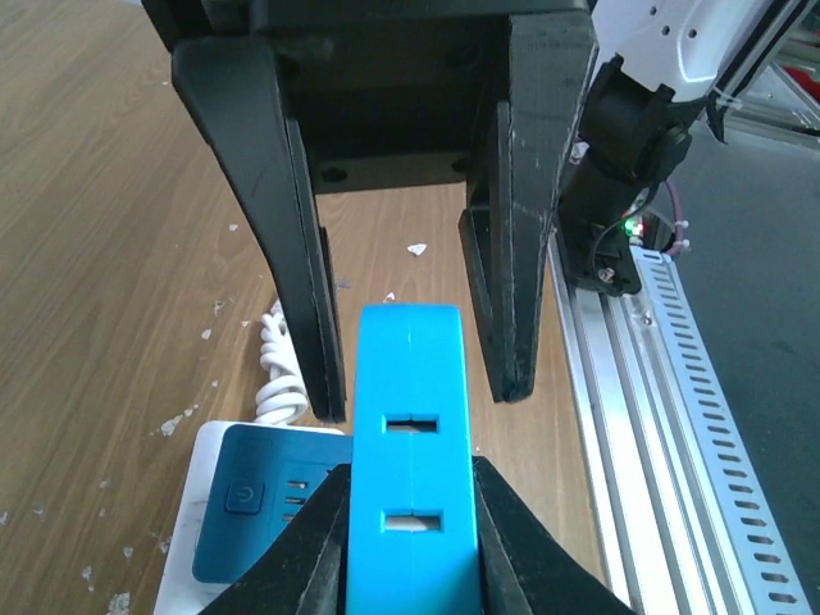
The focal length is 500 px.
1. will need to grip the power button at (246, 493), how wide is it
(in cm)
1.3 cm.
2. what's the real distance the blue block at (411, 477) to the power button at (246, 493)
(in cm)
13.8 cm.
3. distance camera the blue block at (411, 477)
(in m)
0.072 m.
